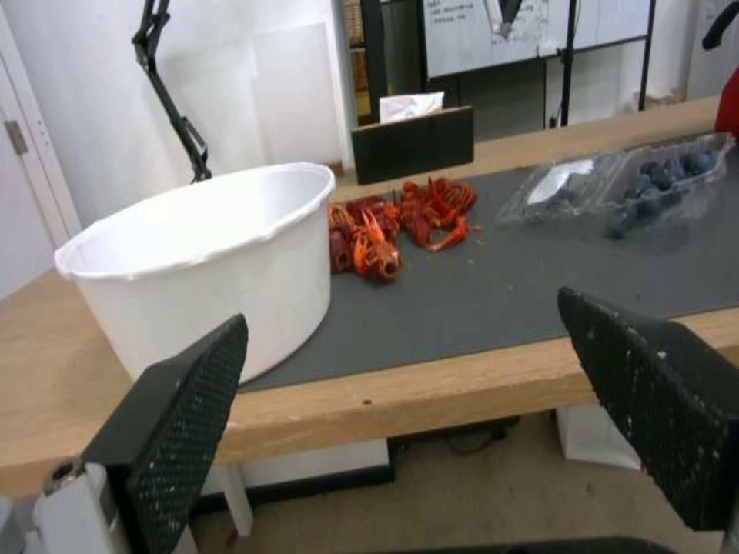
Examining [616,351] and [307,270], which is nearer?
[616,351]

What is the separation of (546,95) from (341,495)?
260.6 cm

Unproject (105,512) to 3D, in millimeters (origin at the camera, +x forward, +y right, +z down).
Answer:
(62, -45, 30)

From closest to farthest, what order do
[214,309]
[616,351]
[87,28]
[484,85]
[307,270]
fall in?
[616,351] → [214,309] → [307,270] → [87,28] → [484,85]

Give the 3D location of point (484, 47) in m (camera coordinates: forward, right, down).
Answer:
(2.434, 0.756, -1.145)

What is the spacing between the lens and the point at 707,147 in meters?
0.437

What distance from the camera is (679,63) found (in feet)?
8.604

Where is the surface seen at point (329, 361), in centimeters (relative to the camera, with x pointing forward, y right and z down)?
(29.0, -3.1, 4.7)

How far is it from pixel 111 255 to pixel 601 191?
0.496 meters

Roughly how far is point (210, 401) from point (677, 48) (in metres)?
3.556

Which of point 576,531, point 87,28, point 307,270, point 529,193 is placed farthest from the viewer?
point 576,531

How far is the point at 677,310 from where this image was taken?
10.63 inches

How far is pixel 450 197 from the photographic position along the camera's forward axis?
48.7 centimetres

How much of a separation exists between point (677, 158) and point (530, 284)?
28.0 centimetres

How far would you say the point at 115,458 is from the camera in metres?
0.067

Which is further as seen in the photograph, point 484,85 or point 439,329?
point 484,85

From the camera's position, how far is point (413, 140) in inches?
27.28

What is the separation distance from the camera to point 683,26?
254.7 cm

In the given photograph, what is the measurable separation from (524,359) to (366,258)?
180mm

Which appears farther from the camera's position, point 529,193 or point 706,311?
point 529,193

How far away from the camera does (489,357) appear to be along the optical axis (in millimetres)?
265

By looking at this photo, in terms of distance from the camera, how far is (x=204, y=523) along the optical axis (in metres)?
1.180

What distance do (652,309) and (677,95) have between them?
3.304 meters
